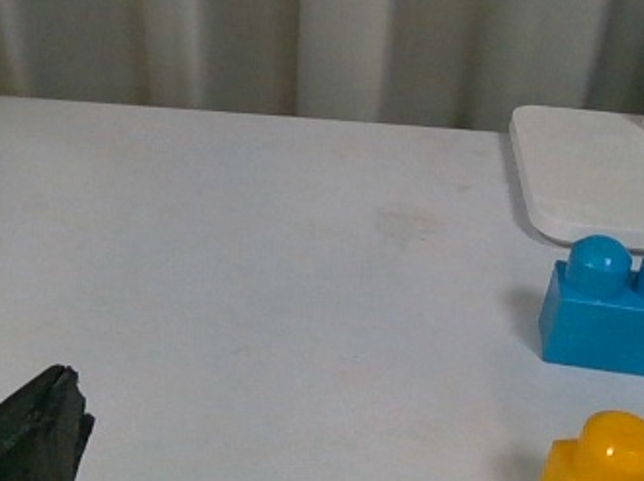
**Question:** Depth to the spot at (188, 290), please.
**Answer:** 41.7 cm

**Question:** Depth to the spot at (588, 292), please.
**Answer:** 35.5 cm

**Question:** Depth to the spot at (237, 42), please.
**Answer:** 66.4 cm

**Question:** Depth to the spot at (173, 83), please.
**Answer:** 66.3 cm

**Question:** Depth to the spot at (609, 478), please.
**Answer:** 25.3 cm

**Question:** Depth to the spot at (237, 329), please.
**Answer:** 39.2 cm

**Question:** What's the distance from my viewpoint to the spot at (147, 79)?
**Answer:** 70.6 cm

